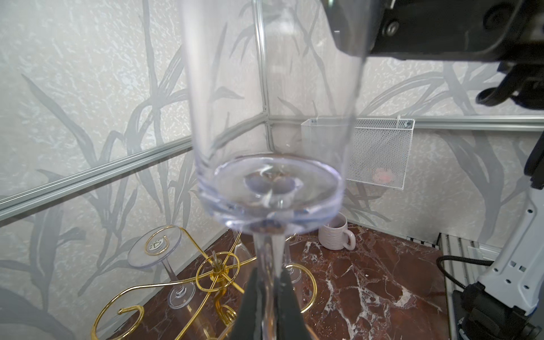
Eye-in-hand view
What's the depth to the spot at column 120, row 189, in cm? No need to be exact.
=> 52 centimetres.
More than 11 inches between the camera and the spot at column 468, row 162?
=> Yes.
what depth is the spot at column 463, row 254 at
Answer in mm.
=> 581 millimetres.
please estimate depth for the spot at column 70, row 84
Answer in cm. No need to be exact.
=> 42 centimetres.
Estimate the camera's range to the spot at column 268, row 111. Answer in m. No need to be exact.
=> 0.13 metres.
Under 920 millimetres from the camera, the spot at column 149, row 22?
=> Yes.
